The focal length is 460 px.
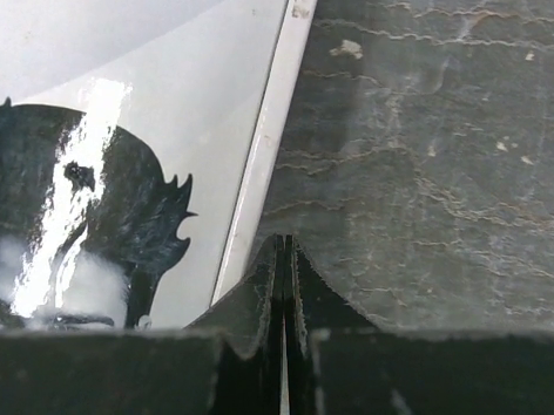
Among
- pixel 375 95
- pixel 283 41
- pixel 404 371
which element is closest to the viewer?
pixel 404 371

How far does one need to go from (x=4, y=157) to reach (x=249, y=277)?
108mm

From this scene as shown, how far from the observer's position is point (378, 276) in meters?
0.170

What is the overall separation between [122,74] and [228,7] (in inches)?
1.64

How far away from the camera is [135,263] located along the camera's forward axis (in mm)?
159

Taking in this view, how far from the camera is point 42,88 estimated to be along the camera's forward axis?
0.513ft

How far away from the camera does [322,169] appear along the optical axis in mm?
164

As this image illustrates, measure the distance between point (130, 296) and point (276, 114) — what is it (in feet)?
0.262

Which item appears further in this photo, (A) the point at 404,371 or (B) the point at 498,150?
(B) the point at 498,150

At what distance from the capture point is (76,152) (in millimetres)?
158

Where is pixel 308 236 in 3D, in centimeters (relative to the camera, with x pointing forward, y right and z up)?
(16.8, 1.1, -1.0)

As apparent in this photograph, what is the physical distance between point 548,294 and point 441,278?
0.041 metres

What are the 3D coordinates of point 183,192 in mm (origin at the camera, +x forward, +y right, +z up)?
(154, -31, 5)

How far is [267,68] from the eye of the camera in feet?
0.466

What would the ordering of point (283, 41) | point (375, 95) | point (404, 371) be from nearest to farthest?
point (404, 371) < point (283, 41) < point (375, 95)

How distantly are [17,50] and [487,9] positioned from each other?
0.535 ft

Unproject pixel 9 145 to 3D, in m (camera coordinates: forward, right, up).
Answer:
(0.160, -0.092, 0.021)

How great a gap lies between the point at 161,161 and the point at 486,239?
0.119 metres

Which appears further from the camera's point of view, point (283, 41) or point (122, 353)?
point (283, 41)

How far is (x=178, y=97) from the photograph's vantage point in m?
0.149

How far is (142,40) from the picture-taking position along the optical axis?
0.487 feet

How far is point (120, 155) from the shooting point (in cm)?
15.5
